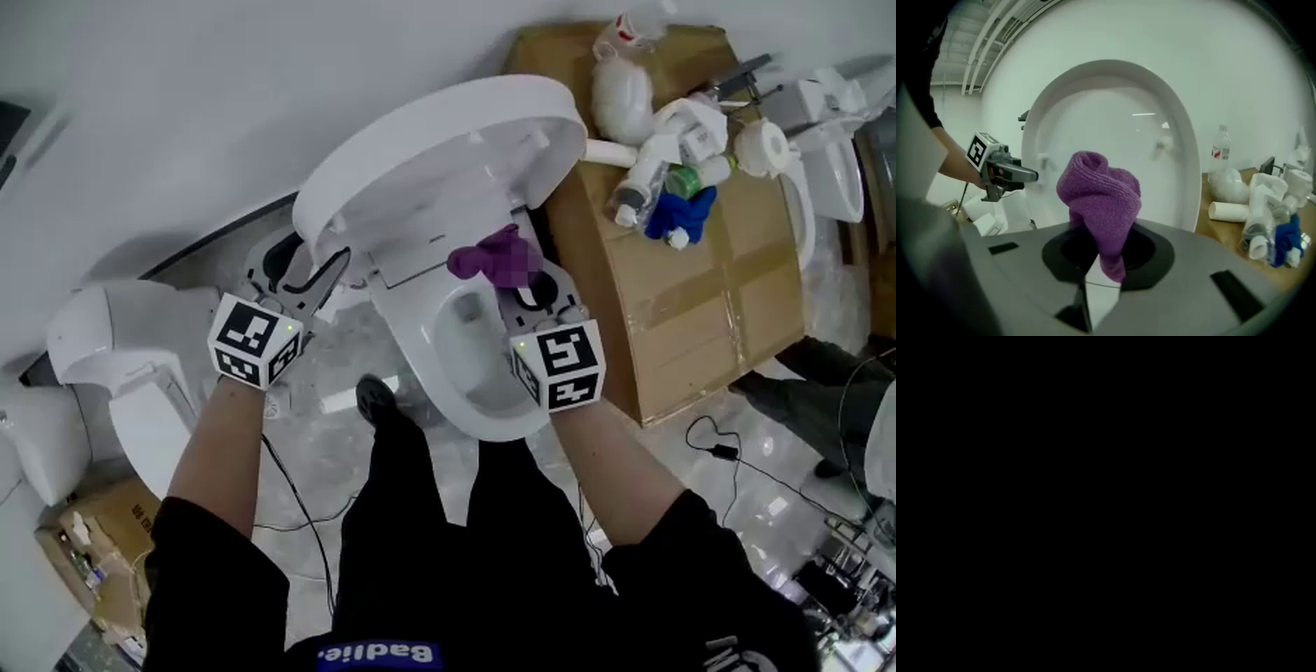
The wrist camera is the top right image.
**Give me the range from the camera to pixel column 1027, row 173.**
approx. 17.9 centimetres

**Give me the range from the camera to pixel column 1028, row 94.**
approx. 51.2 centimetres

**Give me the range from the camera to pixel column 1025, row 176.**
approx. 17.8 centimetres

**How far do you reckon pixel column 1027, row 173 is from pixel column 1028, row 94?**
approx. 78.0 centimetres

